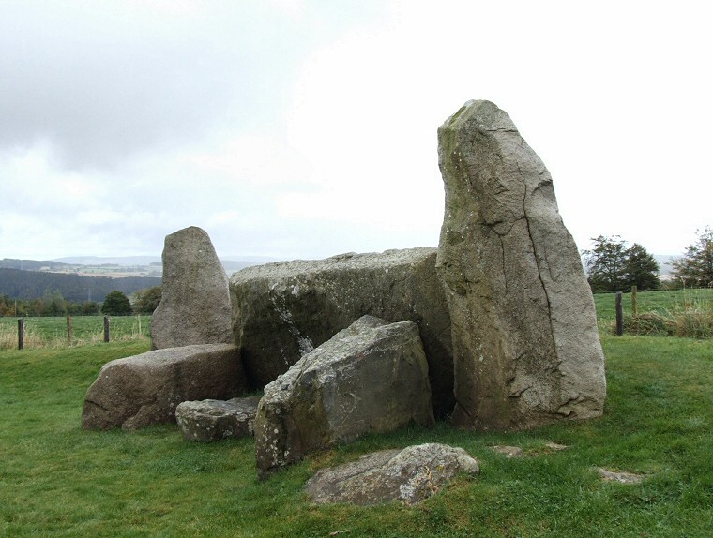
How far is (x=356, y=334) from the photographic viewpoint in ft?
33.8

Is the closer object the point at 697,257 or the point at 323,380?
the point at 323,380

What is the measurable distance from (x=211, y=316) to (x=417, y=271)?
7.72m

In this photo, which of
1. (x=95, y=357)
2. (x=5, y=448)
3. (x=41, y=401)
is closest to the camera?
(x=5, y=448)

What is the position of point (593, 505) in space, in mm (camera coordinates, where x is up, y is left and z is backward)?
(-2196, -2196, -6332)

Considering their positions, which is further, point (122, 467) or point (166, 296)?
point (166, 296)

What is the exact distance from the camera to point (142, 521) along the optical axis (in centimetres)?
784

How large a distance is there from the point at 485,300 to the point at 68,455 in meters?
7.03

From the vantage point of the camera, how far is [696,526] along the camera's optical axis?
584 cm

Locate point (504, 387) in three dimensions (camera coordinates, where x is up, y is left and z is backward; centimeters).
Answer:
(-160, -200, -923)

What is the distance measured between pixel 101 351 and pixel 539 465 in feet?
55.1

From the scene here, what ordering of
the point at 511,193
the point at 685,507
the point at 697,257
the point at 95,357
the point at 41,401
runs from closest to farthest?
the point at 685,507, the point at 511,193, the point at 41,401, the point at 95,357, the point at 697,257

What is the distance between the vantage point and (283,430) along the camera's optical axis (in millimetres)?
8805

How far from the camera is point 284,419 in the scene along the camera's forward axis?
8820mm

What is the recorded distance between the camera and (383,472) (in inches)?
291

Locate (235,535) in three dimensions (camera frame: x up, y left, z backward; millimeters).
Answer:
(-2718, 1227, -6953)

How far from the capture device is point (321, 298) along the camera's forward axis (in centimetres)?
1238

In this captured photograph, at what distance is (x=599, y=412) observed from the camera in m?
8.99

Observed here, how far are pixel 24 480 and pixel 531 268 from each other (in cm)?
769

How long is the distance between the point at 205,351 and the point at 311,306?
102 inches

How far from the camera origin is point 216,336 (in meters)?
17.0

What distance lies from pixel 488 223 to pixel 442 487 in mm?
3966

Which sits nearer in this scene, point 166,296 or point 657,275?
point 166,296
